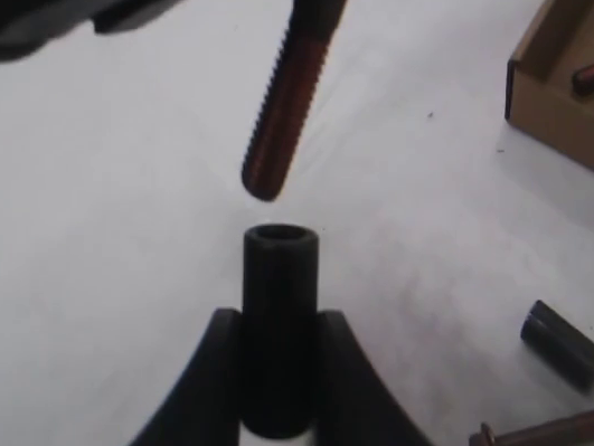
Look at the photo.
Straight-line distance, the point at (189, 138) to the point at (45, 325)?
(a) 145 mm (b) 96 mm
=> (a) 145 mm
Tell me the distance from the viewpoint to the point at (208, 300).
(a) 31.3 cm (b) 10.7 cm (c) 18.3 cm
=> (a) 31.3 cm
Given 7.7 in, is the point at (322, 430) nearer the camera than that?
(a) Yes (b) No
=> (a) Yes
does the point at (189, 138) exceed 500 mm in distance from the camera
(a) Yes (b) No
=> (b) No
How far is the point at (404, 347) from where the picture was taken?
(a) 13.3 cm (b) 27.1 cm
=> (b) 27.1 cm
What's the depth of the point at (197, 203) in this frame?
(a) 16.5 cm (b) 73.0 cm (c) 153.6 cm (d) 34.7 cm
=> (d) 34.7 cm
